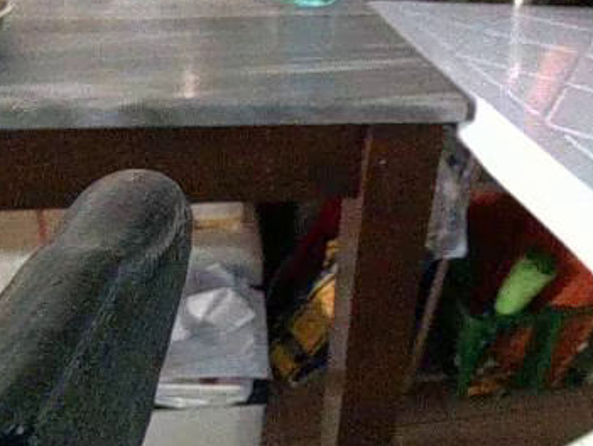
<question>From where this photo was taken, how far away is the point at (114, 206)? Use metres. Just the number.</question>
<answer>0.087</answer>
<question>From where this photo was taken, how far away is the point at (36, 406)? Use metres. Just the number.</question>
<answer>0.061</answer>
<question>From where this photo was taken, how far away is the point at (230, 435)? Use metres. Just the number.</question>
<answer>0.947</answer>
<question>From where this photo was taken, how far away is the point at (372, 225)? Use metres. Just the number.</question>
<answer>0.554</answer>
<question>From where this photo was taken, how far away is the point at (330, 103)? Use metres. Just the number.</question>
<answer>0.471</answer>
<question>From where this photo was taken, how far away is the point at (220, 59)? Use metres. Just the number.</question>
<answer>0.533</answer>
